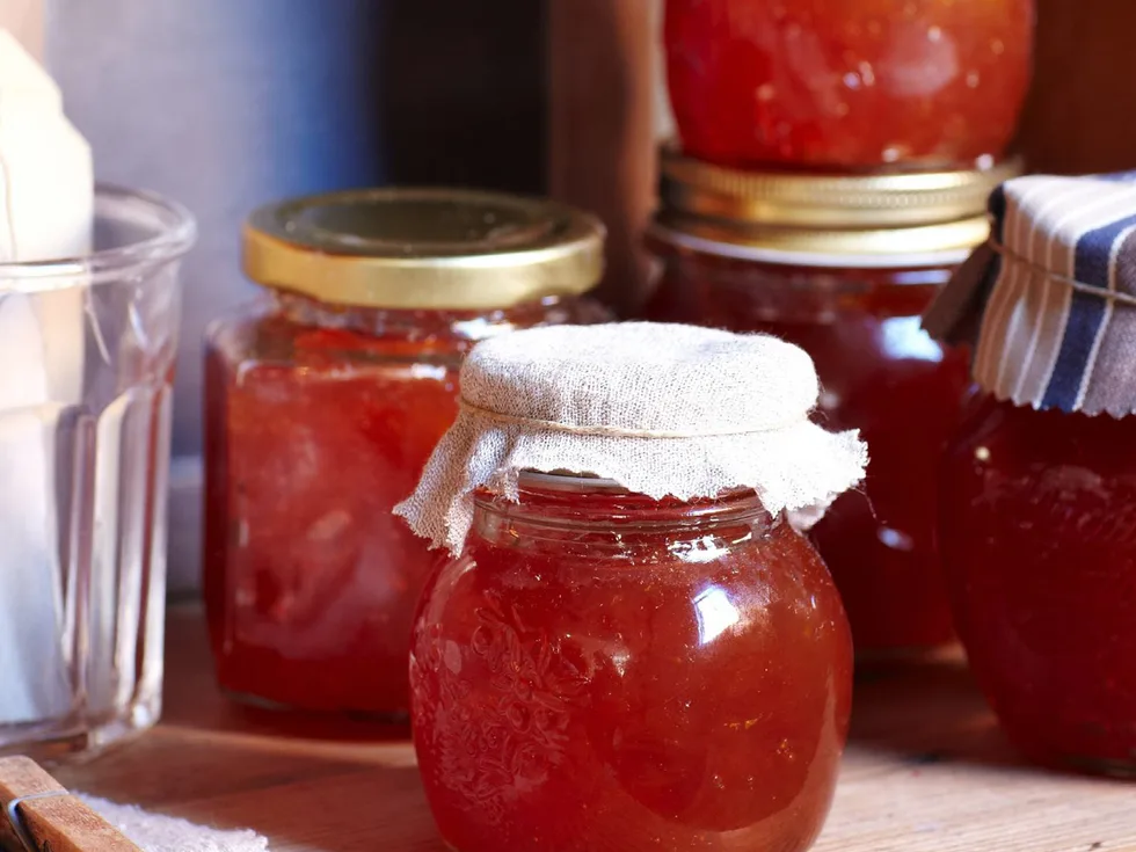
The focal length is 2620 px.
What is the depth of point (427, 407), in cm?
46.8
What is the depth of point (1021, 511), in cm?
45.4
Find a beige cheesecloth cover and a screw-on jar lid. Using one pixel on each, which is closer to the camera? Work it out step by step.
Beige cheesecloth cover: pixel (634, 420), depth ≈ 40.1 cm
Screw-on jar lid: pixel (424, 247), depth ≈ 47.4 cm
Depths: 40.1 < 47.4
Closer to the camera: beige cheesecloth cover
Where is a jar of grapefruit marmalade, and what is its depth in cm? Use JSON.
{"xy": [357, 422], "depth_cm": 47.1}
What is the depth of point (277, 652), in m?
0.488
